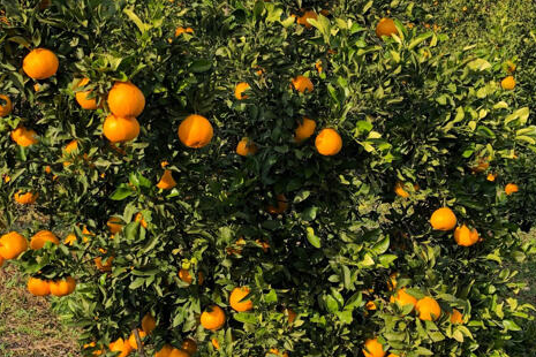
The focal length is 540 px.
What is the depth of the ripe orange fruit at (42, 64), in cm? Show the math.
Edges: (22, 64), (59, 64)
True size ≈ 10.8 cm
Size in the image = 59 - 22 = 37 px
Distance = focal length · true size / size in the image = 540 · 10.8 / 37 = 157.6 cm
